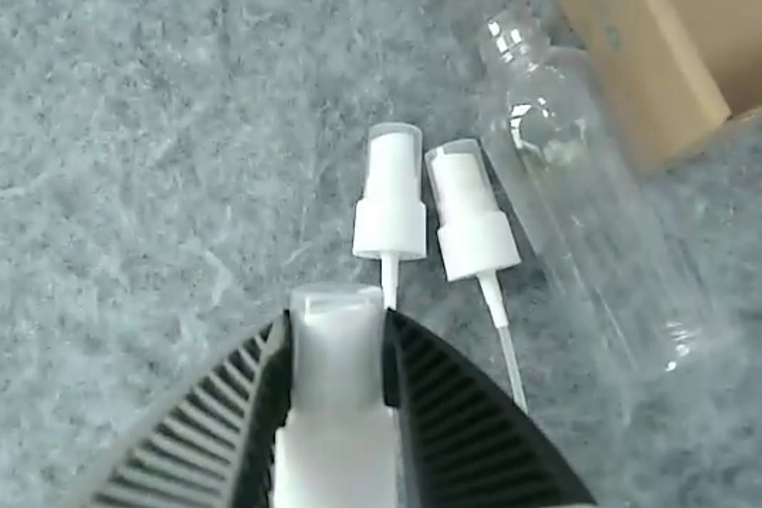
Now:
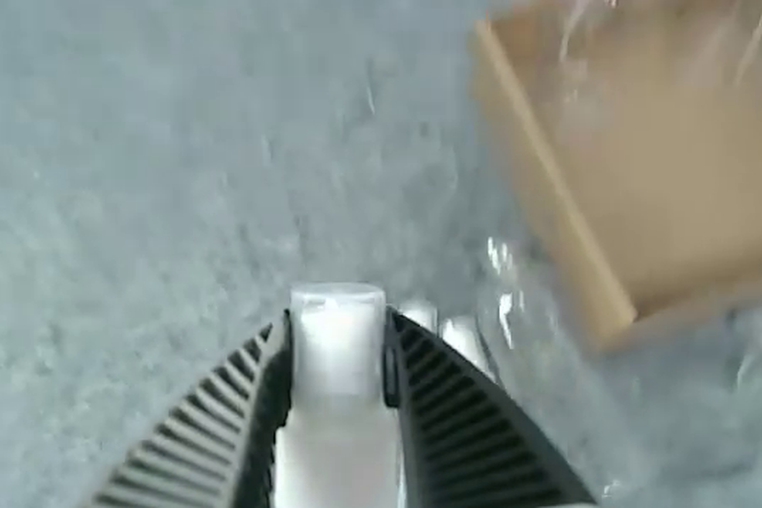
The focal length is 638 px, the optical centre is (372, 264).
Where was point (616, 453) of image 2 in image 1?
[673, 297]
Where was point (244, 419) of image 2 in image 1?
on the gripper
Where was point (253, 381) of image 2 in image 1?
on the gripper
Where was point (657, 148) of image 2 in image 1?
out of view
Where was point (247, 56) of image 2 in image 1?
out of view
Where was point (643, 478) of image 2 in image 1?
[710, 327]
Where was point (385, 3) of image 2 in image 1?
out of view
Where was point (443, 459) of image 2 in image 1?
on the gripper
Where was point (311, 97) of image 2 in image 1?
out of view
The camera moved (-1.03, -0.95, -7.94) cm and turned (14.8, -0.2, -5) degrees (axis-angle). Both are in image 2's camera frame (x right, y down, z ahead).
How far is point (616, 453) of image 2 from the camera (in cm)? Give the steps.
Match in image 1: (673, 297)
Lens distortion: small
With the camera's turn undone = (673, 297) rotated by (-14.8, 0.2, 5) degrees = (680, 497)
Disparity in x = 680 - 616 = 64 px
Pixels from centre = 680 - 372 = 308 px
Depth = (focal length * move right - pixels from centre * move ahead) / disparity = (638 * (-1.03) - 308 * (-7.94)) / 64 = (-657.14 - (-2445.52)) / 64 = 1788.38 / 64 = 27.9 cm
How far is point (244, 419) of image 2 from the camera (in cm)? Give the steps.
Match in image 1: it moves with the camera, so can't triangulate
Depth by eye ≈ 10.2 cm
